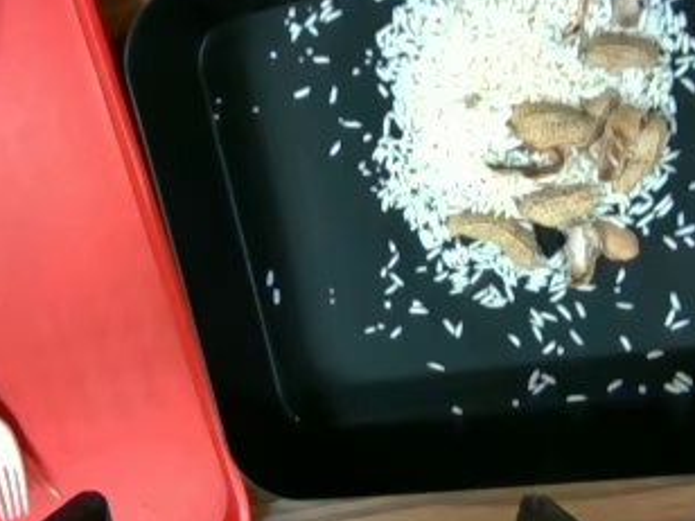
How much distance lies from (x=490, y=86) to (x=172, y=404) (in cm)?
18.4

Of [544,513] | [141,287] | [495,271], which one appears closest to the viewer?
[544,513]

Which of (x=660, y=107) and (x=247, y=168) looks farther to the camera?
(x=247, y=168)

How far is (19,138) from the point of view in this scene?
0.293 meters

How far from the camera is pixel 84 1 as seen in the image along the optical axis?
0.260m

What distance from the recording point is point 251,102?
0.271 metres

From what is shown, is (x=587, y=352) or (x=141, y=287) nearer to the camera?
(x=587, y=352)

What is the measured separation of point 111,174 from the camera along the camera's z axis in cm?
29.0

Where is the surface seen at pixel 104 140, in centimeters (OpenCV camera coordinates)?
(-9.7, -4.8, 28.6)

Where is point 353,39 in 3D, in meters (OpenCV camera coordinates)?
(0.002, -0.078, 0.259)

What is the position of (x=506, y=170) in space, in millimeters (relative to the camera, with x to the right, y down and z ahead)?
(55, -31, 256)

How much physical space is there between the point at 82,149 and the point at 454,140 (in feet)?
0.483

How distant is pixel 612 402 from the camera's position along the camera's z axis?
0.275 meters

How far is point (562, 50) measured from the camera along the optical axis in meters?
0.243

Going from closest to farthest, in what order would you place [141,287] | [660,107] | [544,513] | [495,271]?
[544,513] → [660,107] → [495,271] → [141,287]

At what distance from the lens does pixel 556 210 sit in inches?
10.09

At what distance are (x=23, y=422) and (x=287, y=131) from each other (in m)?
0.187

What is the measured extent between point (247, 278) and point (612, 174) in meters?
0.139

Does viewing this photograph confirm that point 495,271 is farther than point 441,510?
No

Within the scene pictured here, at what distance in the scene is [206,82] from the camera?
0.889 feet

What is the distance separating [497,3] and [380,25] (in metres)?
0.040

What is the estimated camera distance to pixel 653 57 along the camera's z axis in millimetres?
240

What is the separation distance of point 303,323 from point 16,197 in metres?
0.132
